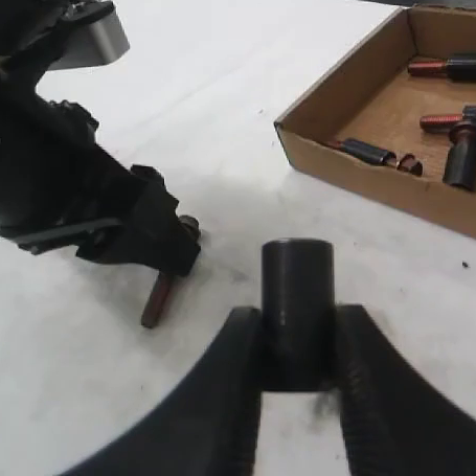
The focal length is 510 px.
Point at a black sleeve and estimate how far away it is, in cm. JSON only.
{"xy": [297, 281], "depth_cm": 11.5}
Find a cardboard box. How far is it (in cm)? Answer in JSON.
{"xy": [379, 178], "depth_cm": 29.3}
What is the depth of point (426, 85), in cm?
38.0
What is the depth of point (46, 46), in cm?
24.7
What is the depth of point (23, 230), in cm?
24.4
